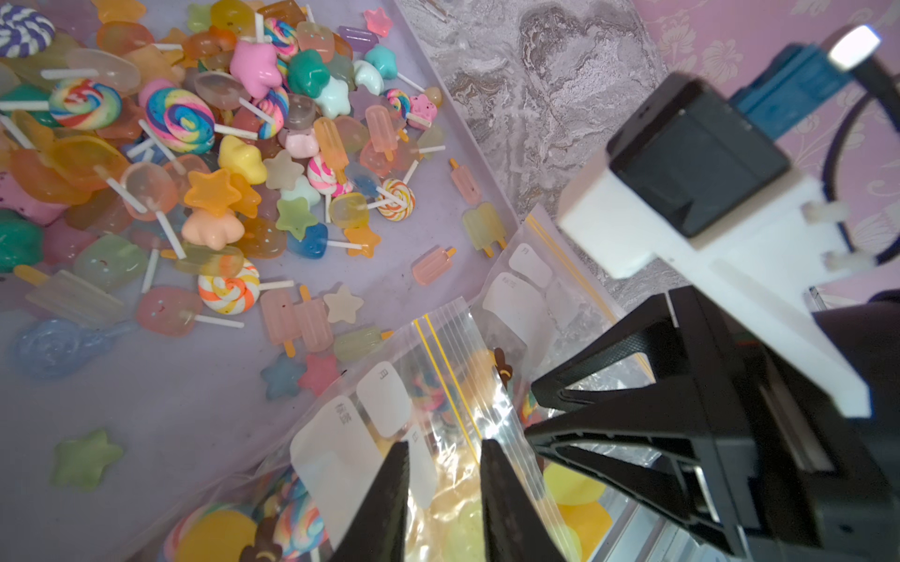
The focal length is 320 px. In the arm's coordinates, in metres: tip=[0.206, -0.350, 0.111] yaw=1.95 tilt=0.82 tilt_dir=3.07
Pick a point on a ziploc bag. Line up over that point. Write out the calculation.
Ziploc bag: pixel (542, 307)
Going straight down, the gripper lands at: (401, 427)
Gap right in the image ≈ 0.088 m
Gap up in the image ≈ 0.055 m
Image right, in the arm's axes = (cos(yaw), sin(yaw)) = (cos(1.95), sin(1.95)) = (-0.370, 0.929)
Image up, in the arm's axes = (-sin(yaw), cos(yaw)) = (-0.929, -0.370)
Move = gap right × image right + gap up × image up = 0.088 × (-0.370, 0.929) + 0.055 × (-0.929, -0.370) = (-0.084, 0.061) m
Goal = tip + move = (0.206, -0.350) + (-0.084, 0.061) = (0.122, -0.289) m
Distance to move = √((-0.084)² + 0.061²) = 0.104 m
Lined up already (within 0.02 m)? 0.104 ≥ 0.02, so no
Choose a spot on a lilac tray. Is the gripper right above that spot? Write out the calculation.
Lilac tray: pixel (173, 395)
Going straight down, the gripper lands at: (401, 427)
Gap right in the image ≈ -0.095 m
Gap up in the image ≈ 0.013 m
Image right, in the arm's axes = (cos(yaw), sin(yaw)) = (cos(1.95), sin(1.95)) = (-0.370, 0.929)
Image up, in the arm's axes = (-sin(yaw), cos(yaw)) = (-0.929, -0.370)
Move = gap right × image right + gap up × image up = -0.095 × (-0.370, 0.929) + 0.013 × (-0.929, -0.370) = (0.023, -0.093) m
Goal = tip + move = (0.206, -0.350) + (0.023, -0.093) = (0.229, -0.443) m
Distance to move = √(0.023² + (-0.093)²) = 0.096 m
Lined up (within 0.02 m)? 0.096 ≥ 0.02, so no
